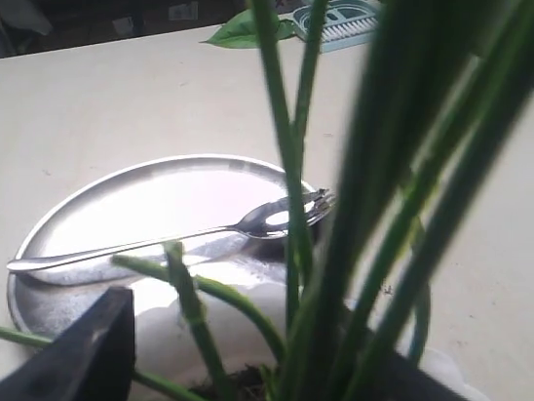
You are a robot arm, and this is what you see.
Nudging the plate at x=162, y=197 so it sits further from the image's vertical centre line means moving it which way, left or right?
Left.
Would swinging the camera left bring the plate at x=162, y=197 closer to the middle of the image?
Yes.
